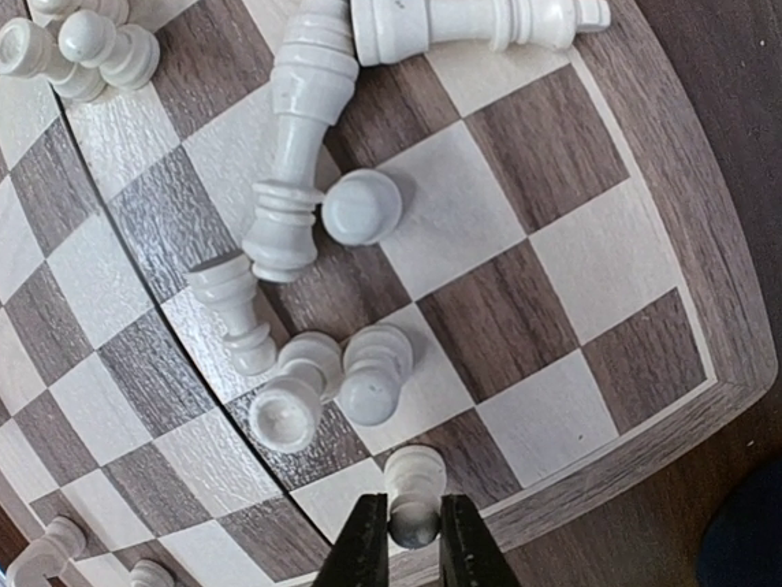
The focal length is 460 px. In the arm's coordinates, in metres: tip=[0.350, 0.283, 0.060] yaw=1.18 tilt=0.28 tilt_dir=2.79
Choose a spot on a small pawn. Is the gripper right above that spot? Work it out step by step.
Small pawn: pixel (414, 470)
Spot straight below the gripper: (414, 517)
Gap right in the picture ≈ 0.000 m
Gap up in the picture ≈ 0.005 m
Picture right, in the arm's axes = (cos(yaw), sin(yaw)) = (cos(1.18), sin(1.18)) = (0.381, 0.925)
Picture up, in the arm's axes = (-sin(yaw), cos(yaw)) = (-0.925, 0.381)
Move = gap right * picture right + gap up * picture up = 0.000 * (0.381, 0.925) + 0.005 * (-0.925, 0.381) = (-0.005, 0.002) m
New position = tip + move = (0.350, 0.283) + (-0.005, 0.002) = (0.345, 0.285) m
Length of the move = sqrt((-0.005)^2 + 0.002^2) = 0.005 m
Lined up (within 0.02 m)? 0.005 < 0.02, so yes
